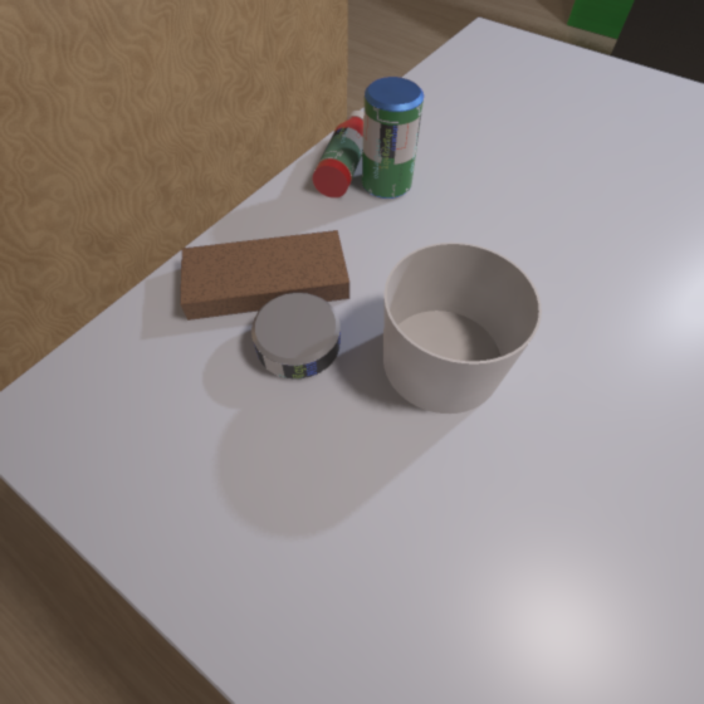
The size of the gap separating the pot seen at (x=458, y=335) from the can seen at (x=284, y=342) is 42 mm.
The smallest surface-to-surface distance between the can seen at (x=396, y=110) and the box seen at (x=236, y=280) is 99 mm.
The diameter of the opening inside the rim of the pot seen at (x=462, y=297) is 124 mm.
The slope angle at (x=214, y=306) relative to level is 88°.
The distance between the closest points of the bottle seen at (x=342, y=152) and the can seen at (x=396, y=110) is 7 mm.
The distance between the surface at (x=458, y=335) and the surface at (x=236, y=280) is 234 mm.
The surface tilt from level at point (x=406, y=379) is 87°.
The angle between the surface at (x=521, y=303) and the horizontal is 87°.
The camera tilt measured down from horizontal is 57°.
